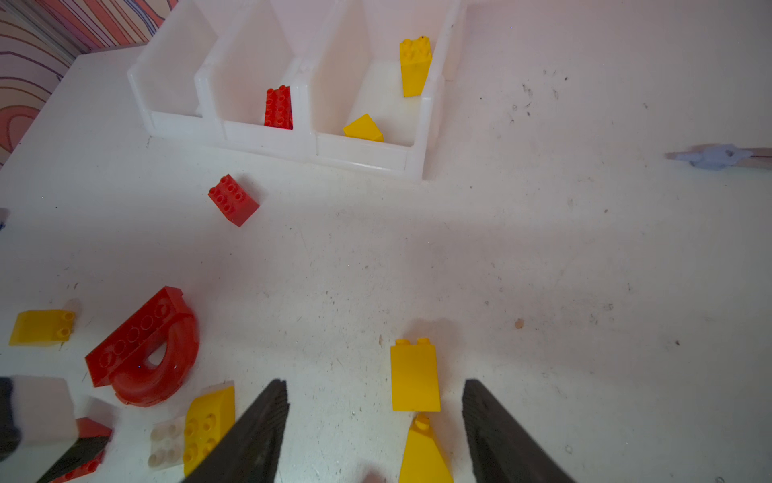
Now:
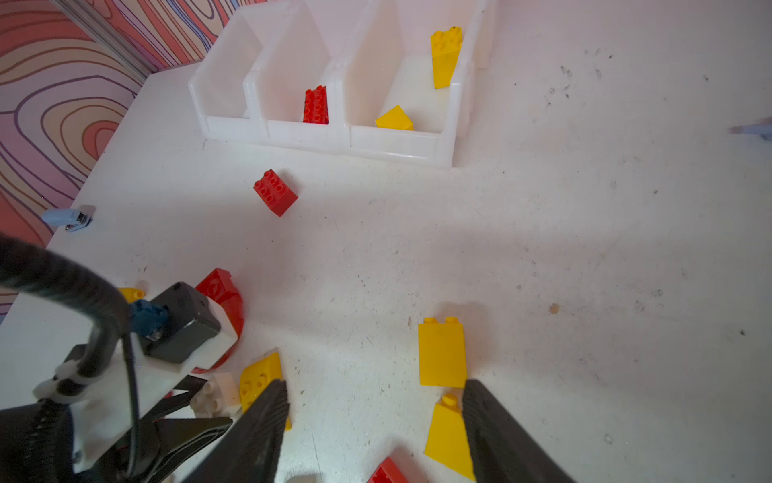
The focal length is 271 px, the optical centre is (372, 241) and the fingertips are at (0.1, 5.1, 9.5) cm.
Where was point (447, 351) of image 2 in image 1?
[420, 373]
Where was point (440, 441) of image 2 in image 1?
[414, 467]
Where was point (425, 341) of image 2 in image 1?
[397, 363]
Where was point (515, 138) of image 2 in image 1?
[482, 153]
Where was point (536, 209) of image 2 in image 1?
[502, 225]
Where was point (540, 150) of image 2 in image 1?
[505, 166]
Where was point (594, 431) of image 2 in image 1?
[556, 442]
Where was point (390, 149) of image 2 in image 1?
[359, 159]
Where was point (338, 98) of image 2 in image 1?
[304, 103]
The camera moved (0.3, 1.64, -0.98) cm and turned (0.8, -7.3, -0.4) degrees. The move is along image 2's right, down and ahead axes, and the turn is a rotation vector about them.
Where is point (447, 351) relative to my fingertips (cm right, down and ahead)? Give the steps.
Match in image 1: (420, 373)
Lens distortion: small
With the camera's turn undone = (420, 373) rotated by (-0.8, 7.3, 0.4) degrees = (456, 382)
Disparity in y = 382 − 351 = 31 px
Pixels from centre = 382 − 241 = 141 px
Depth = (focal length × move down − pixels from centre × move ahead) ÷ disparity = (271 × 1.64 − 141 × (-0.98)) ÷ 31 = (444.44 − (-138.18)) ÷ 31 = 582.62 ÷ 31 = 18.8 cm
Right of the camera ≈ 5.2 cm
Down from the camera ≈ 7.1 cm
From the fingertips = (right, down, depth) − fingertips = (5.2, 7.1, 18.8) − (0.1, 5.1, 9.5) = (5.1, 2.0, 9.3) cm
Would closing now pinch that exact spot? no
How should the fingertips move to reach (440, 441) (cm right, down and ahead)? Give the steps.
Match in image 1: (414, 467)
Lens distortion: small
With the camera's turn undone = (414, 467) rotated by (-0.8, 7.3, 0.4) degrees = (449, 480)
Disparity in y = 480 − 441 = 39 px
Pixels from centre = 480 − 241 = 239 px
Depth = (focal length × move down − pixels from centre × move ahead) ÷ disparity = (271 × 1.64 − 239 × (-0.98)) ÷ 39 = (444.44 − (-234.22)) ÷ 39 = 678.66 ÷ 39 = 17.4 cm
Right of the camera ≈ 4.4 cm
Down from the camera ≈ 12.0 cm
From the fingertips = (right, down, depth) − fingertips = (4.4, 12.0, 17.4) − (0.1, 5.1, 9.5) = (4.3, 6.9, 7.9) cm
Would closing now pinch that exact spot? no
